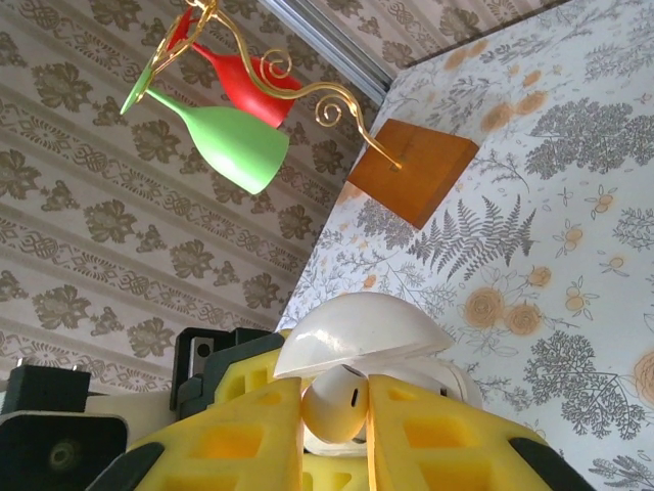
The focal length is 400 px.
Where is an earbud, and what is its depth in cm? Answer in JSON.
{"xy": [334, 401], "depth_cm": 8.2}
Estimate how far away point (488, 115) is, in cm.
48.6
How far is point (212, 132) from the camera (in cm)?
44.1
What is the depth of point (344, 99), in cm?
50.4
